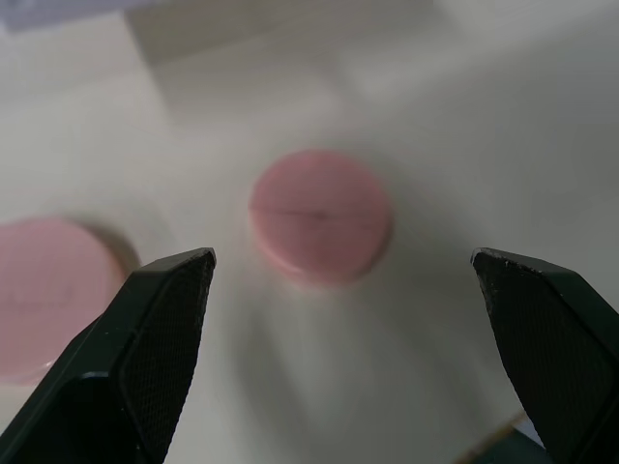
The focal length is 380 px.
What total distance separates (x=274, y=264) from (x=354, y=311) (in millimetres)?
36

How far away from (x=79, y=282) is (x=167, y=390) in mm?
84

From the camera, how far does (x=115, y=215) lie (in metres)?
0.154

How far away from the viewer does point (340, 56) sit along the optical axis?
0.675ft

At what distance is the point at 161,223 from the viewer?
0.505 ft

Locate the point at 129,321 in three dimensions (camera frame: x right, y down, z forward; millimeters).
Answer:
(-29, 15, 62)

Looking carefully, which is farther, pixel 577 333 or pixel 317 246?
pixel 317 246

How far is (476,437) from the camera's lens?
5.00 inches

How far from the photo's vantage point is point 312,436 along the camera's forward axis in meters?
0.127

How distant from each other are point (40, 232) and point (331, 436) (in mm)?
127

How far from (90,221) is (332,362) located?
10.9 cm

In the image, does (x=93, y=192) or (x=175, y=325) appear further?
(x=93, y=192)

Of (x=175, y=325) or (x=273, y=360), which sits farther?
(x=273, y=360)

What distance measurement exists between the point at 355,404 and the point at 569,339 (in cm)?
8.6

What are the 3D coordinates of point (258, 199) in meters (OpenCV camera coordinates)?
(-0.020, -0.011, 0.149)

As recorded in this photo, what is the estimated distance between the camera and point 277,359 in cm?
13.6

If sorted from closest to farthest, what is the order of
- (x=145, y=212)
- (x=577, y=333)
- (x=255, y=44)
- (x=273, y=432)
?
(x=577, y=333) < (x=273, y=432) < (x=145, y=212) < (x=255, y=44)

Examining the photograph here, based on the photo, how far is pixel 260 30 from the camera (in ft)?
0.679

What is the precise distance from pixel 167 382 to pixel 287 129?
0.135 meters

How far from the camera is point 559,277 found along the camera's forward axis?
2.85 inches

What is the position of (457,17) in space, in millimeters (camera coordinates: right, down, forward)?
(90, -128, 230)

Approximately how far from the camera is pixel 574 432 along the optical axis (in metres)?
0.063

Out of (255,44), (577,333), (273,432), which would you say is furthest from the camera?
(255,44)
